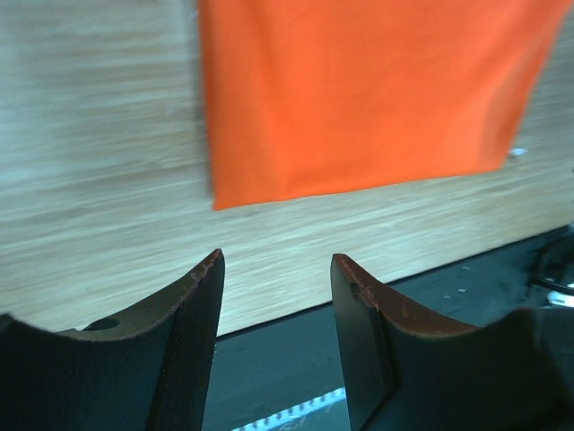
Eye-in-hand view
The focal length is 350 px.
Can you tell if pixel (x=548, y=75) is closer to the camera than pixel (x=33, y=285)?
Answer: no
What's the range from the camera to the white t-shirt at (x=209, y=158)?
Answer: I can't spot any white t-shirt.
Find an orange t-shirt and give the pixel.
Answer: (x=359, y=90)
